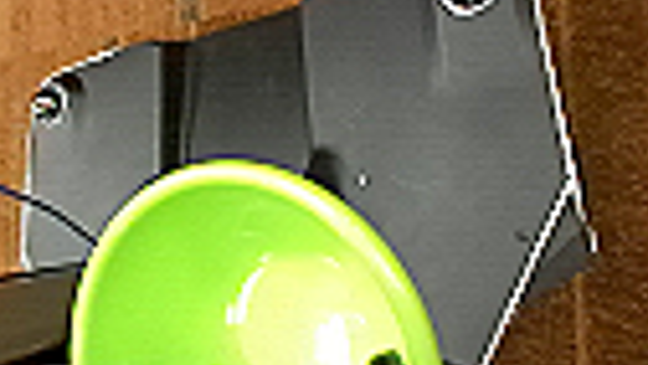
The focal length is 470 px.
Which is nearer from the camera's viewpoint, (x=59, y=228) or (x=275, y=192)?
(x=275, y=192)

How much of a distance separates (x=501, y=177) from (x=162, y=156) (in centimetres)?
37.3

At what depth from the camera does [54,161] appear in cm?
61.5

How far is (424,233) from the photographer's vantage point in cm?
40.3

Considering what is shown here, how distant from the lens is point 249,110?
0.53m

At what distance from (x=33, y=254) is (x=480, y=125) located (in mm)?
574

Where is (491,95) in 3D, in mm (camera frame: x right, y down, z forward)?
(143, -75, 392)

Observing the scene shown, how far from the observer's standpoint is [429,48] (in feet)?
1.36

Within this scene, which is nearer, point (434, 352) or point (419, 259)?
point (434, 352)

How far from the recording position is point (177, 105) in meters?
0.57

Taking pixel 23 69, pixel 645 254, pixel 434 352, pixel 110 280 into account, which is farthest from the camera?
pixel 23 69

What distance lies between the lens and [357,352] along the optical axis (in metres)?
0.15

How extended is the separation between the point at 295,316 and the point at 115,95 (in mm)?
512

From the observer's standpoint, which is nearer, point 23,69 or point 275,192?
point 275,192

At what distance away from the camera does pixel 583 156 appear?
615mm

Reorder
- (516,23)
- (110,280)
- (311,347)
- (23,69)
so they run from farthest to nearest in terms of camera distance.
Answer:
(23,69) → (516,23) → (311,347) → (110,280)

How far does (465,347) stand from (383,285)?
0.29 metres

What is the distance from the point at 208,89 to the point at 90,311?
1.512ft

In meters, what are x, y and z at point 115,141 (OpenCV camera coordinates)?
(-0.255, -0.051, 0.577)

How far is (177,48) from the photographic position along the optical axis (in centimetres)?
58.1

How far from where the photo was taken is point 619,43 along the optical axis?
0.60 metres

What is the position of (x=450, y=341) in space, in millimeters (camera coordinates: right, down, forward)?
(104, 131, 383)

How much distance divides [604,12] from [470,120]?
0.37 meters
